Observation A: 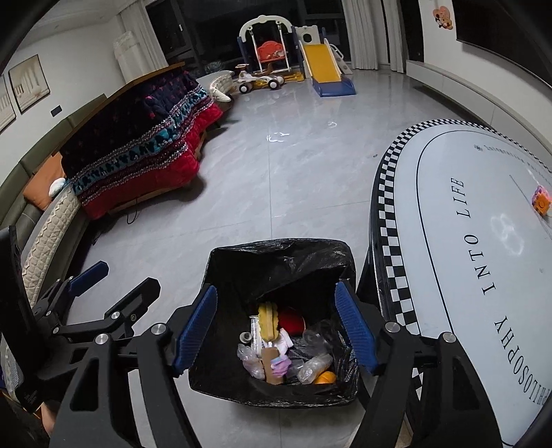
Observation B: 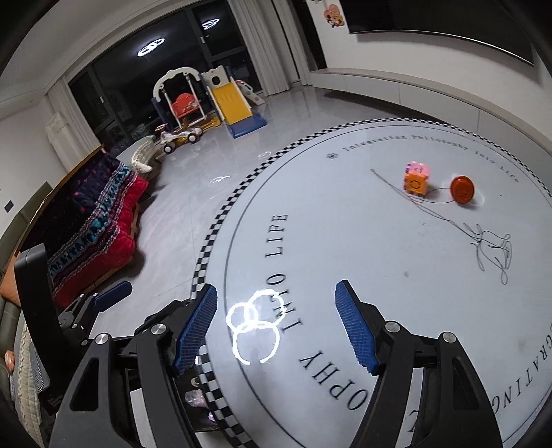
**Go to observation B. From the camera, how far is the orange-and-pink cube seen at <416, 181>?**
About 25.2 cm.

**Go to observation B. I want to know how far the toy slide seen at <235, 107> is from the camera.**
About 209.0 cm from the camera.

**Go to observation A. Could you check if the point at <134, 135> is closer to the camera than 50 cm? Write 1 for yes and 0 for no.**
0

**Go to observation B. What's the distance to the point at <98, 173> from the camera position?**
The point at <98, 173> sits about 93.0 cm away.

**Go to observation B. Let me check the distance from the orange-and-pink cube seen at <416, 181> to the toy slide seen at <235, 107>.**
Roughly 238.4 cm in a straight line.

